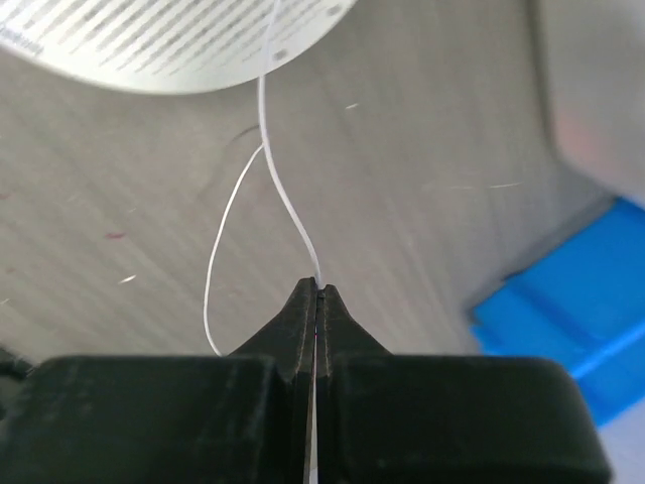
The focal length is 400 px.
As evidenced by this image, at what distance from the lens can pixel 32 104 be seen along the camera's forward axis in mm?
205

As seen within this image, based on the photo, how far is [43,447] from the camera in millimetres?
30

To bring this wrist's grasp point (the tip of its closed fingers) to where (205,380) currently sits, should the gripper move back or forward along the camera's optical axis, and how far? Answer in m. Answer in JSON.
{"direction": "back", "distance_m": 0.116}

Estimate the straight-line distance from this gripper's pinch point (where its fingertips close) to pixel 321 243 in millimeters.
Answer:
163

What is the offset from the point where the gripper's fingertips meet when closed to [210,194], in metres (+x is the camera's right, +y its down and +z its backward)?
(-0.073, -0.049, -0.112)

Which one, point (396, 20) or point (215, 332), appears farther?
point (215, 332)

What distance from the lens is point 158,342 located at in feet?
1.02

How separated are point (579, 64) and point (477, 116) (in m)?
0.07

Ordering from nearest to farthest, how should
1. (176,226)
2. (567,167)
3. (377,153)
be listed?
(176,226) → (377,153) → (567,167)

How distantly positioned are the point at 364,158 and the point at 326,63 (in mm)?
72

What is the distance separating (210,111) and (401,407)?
235mm

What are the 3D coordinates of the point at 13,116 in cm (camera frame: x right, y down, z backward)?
(-16.3, -6.6, -20.5)

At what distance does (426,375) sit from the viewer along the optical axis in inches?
1.33

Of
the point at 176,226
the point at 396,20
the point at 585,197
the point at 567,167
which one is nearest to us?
the point at 396,20

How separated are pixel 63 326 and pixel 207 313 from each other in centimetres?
9.8

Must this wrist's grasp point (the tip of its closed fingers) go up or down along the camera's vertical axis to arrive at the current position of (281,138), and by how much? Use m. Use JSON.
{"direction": "up", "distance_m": 0.085}

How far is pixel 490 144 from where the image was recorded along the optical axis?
0.31m

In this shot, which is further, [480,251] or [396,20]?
[480,251]

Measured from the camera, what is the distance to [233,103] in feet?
0.78

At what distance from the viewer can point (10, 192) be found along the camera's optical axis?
0.731 feet

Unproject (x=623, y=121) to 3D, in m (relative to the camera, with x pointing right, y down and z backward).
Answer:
(0.179, -0.072, -0.234)

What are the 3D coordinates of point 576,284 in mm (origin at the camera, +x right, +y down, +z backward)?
(237, 40, -366)

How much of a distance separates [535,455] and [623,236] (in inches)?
17.26

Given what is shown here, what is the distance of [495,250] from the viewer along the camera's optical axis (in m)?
0.38

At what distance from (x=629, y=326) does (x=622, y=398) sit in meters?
0.15

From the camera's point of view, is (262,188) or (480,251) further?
(480,251)

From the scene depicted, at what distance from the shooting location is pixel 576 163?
0.31 meters
